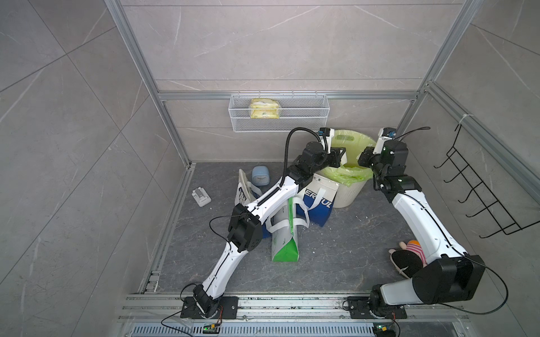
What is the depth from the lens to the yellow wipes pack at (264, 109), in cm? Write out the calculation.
Opposite edges: (250, 109), (278, 109)
True size ≈ 12.1 cm
Size in pixels = 278 − 250 = 28 px
Focal length ≈ 200 px
Distance = focal length × true size ÷ size in pixels = 200 × 12.1 ÷ 28 = 86.4 cm
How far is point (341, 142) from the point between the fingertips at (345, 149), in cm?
17.5
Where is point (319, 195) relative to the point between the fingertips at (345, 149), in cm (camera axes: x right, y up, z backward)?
-9.6, -18.3, -2.3
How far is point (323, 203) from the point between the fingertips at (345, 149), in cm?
23.4
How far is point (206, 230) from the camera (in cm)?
95.4
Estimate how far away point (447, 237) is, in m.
0.447
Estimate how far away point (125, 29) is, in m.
0.735
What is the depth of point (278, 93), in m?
0.909
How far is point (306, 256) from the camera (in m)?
0.879
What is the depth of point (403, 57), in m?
0.833
